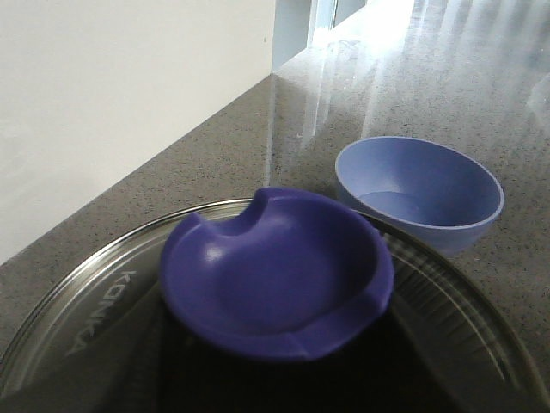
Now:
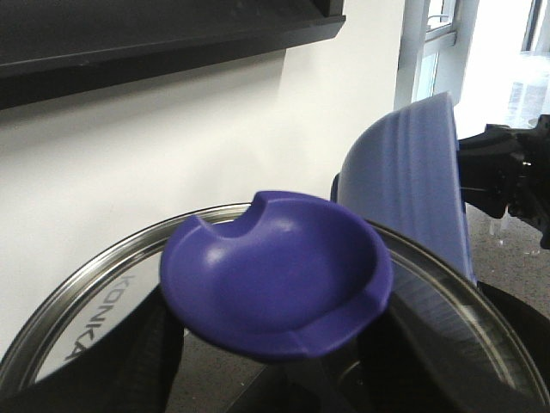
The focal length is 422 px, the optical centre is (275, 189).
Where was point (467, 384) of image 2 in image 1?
on the gripper
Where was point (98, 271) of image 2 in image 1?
moved
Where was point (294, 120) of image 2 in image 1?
out of view
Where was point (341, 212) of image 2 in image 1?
moved
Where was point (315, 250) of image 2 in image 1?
moved
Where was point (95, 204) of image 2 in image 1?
out of view
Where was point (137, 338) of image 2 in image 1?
on the gripper
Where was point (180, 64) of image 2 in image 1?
out of view
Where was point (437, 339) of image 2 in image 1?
on the gripper
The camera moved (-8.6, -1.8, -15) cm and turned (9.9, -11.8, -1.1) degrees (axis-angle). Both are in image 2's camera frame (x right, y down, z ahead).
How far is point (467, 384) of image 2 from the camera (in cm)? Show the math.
Match in image 1: it moves with the camera, so can't triangulate
Depth ≈ 7.7 cm
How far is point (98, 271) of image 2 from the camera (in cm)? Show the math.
Match in image 1: it moved, so can't triangulate
Depth ≈ 16.8 cm
